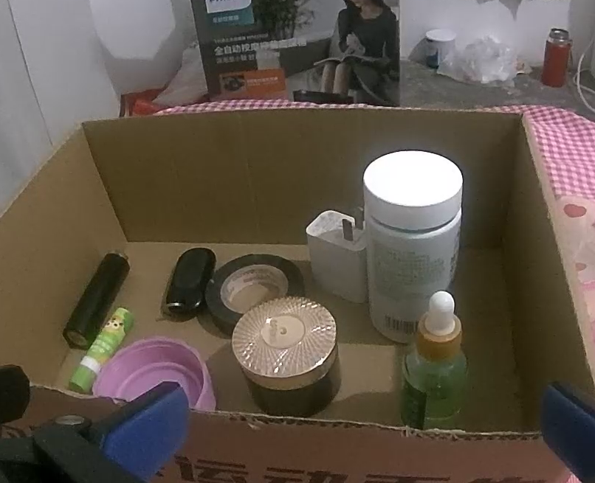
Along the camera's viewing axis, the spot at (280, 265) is 14.3 inches out.
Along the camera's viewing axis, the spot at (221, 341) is 13.3 inches out.
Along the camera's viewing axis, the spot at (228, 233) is 15.8 inches out.
